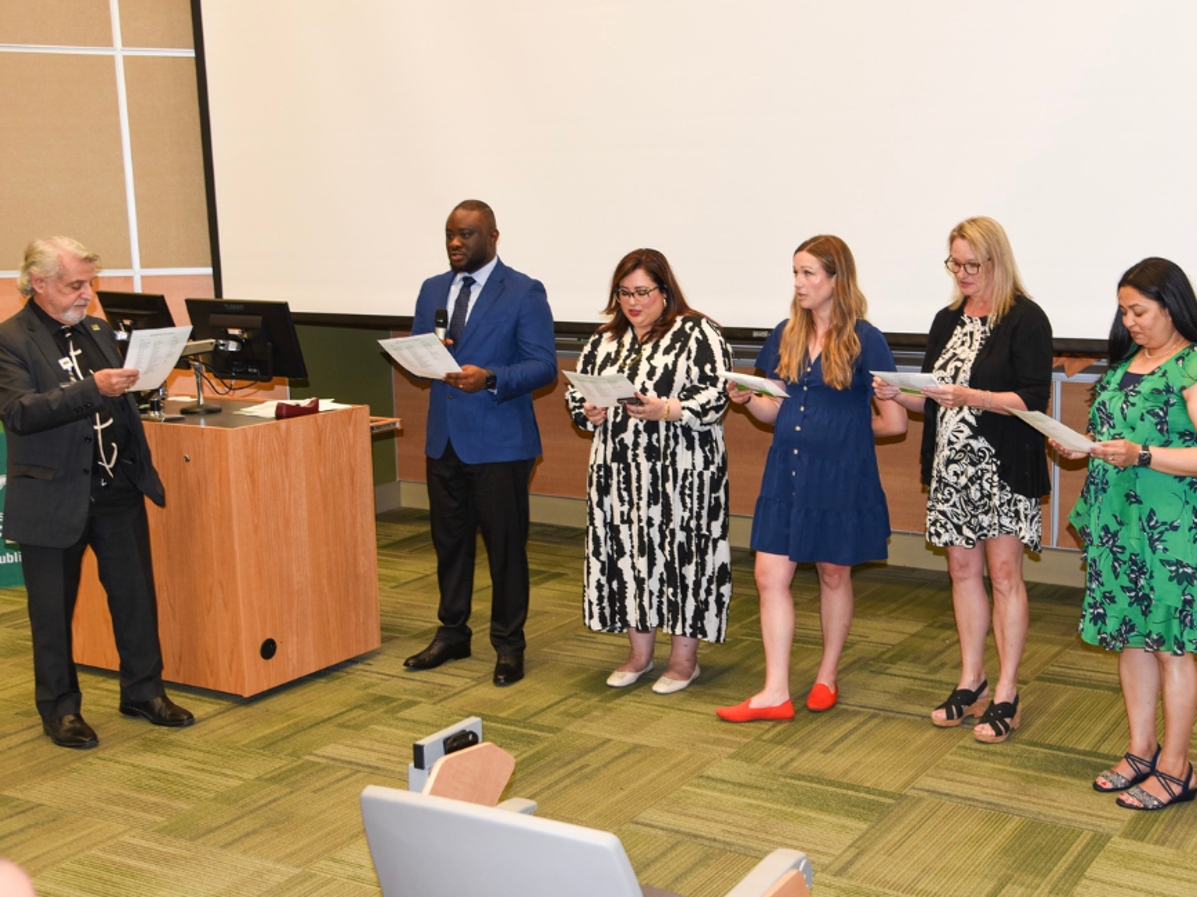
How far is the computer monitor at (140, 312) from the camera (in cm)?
459.4
